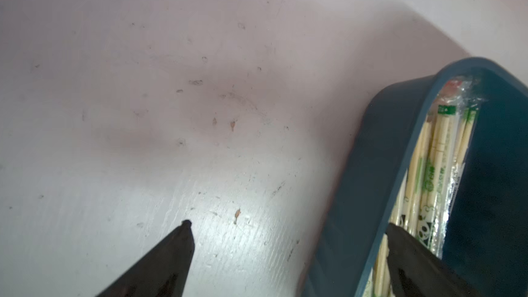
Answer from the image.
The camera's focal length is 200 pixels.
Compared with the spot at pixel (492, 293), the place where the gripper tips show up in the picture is higher.
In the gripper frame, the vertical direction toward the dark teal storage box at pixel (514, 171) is down.
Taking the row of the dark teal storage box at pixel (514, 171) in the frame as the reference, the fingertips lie below it.
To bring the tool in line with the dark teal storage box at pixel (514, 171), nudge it right.
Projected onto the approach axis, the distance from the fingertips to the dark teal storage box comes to 8 centimeters.
